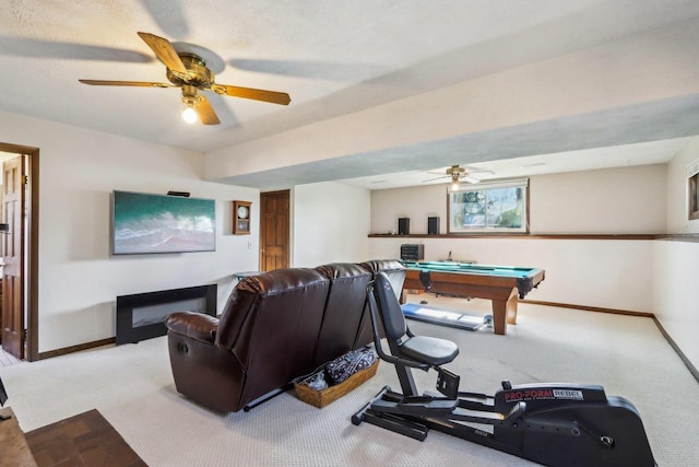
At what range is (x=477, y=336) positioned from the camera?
4.05 meters

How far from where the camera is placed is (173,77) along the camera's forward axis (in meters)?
2.08

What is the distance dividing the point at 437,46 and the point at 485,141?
0.98 meters

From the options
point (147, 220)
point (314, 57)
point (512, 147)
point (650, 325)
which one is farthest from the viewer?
point (650, 325)

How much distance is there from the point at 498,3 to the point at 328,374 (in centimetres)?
260

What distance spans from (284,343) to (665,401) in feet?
9.55

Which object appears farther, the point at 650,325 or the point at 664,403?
the point at 650,325

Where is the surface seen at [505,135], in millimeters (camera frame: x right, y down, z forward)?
(1199, -757, 2525)

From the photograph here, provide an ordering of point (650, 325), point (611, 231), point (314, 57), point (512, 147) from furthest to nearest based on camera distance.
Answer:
point (611, 231) > point (650, 325) > point (512, 147) > point (314, 57)

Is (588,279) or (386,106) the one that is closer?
(386,106)

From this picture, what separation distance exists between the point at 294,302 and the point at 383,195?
6383mm

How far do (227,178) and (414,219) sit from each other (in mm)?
4591

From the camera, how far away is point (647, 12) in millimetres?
1712

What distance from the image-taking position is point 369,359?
2.86 m

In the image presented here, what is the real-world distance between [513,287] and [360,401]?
8.10ft

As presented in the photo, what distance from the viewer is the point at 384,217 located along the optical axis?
825 centimetres

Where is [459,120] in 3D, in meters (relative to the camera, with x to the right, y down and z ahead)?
(0.85, -0.87, 2.55)

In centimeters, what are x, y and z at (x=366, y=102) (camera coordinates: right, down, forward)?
(15, -115, 288)

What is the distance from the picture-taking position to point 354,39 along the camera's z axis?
76.7 inches

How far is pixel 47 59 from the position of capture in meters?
2.16

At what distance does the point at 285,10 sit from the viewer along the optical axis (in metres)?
1.70

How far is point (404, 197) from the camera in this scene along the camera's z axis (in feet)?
26.0

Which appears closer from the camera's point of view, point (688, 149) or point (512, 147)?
point (512, 147)
